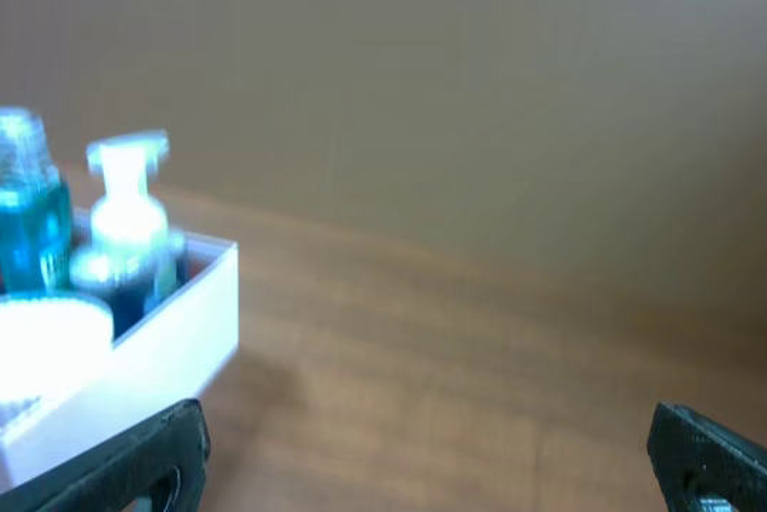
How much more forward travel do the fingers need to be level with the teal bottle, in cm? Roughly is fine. 19cm
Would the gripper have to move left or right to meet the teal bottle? Left
